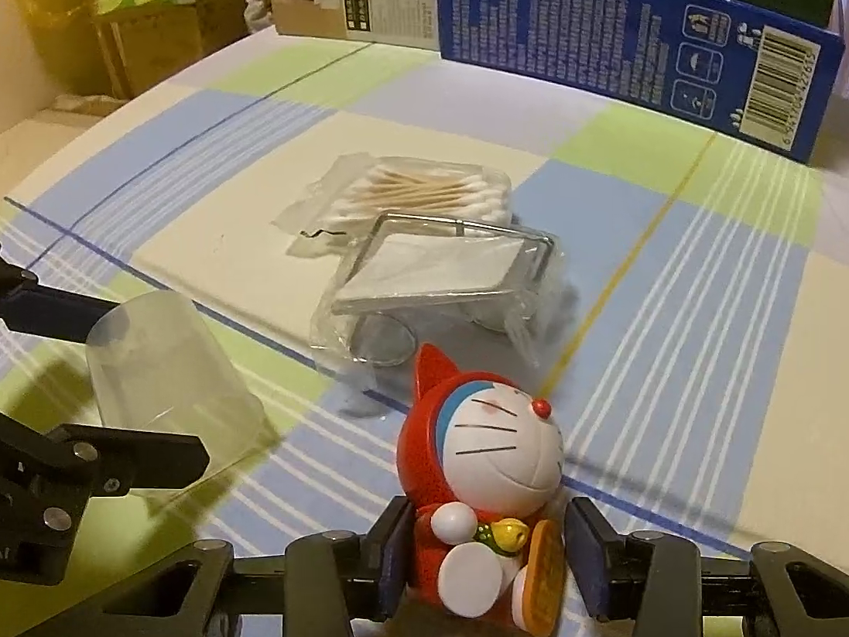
1. If both were moved onto an empty tray, which would take up more of its surface, the figurine or the cardboard box @ (744, 71)?
the cardboard box
2. Would recording the width of the cardboard box @ (744, 71) in place of the width of the figurine underestimate or overestimate the true width of the figurine?
overestimate
